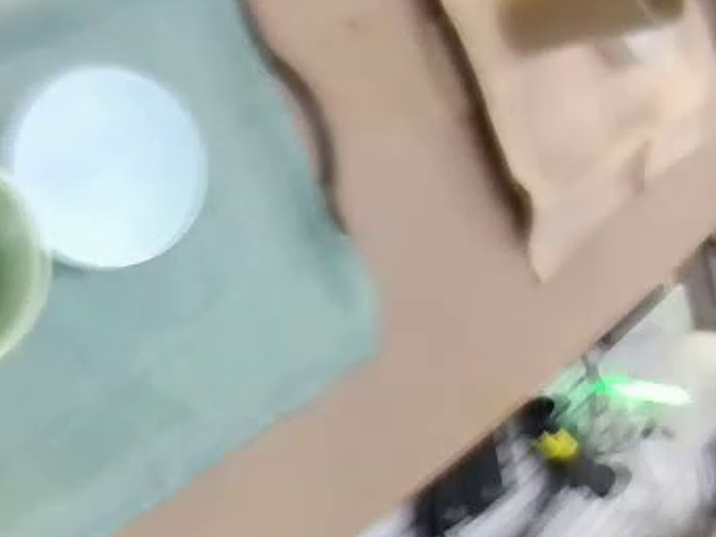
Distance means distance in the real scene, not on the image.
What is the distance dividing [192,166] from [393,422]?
26.8cm

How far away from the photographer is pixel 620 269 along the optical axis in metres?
0.768

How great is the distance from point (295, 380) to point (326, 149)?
0.538ft

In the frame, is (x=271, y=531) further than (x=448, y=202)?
No

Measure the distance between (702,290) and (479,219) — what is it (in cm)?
222.1

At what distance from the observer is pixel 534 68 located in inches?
27.02

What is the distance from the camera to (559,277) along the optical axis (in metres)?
0.709

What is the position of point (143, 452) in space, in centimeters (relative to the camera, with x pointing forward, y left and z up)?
(45.2, 13.2, -11.4)

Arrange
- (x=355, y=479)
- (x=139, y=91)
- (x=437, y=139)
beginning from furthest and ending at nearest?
(x=437, y=139), (x=355, y=479), (x=139, y=91)

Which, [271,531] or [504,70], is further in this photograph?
[504,70]

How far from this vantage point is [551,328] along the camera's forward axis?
0.701m

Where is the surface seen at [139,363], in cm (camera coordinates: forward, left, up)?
(46.3, 13.7, -6.0)

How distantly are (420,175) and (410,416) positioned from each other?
7.59 inches

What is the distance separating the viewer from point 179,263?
483 millimetres

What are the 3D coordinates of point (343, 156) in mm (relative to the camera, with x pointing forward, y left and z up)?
(569, 10, 84)

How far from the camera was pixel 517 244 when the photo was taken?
0.677 m

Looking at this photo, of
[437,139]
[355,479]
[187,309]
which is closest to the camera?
[187,309]

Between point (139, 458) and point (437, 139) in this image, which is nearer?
point (139, 458)

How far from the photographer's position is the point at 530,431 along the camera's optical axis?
0.872 metres

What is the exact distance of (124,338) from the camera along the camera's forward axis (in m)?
0.459

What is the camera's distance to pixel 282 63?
0.506 m

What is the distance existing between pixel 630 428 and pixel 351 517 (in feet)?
1.798

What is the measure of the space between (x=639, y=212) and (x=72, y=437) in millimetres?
623
